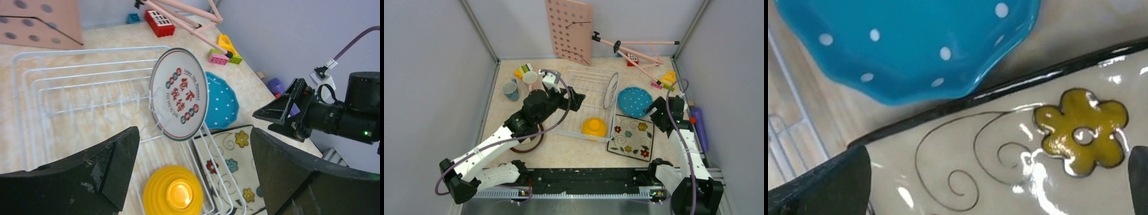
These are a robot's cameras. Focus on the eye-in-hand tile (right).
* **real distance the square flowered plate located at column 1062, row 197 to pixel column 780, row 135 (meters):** 0.234
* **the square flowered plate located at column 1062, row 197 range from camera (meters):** 0.240
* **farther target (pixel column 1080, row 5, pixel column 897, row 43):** pixel column 897, row 43
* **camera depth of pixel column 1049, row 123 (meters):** 0.229
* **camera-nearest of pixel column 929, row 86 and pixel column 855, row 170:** pixel column 855, row 170
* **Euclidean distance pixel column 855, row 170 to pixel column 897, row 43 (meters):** 0.149
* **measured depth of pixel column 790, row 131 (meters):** 0.365
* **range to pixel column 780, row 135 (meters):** 0.373
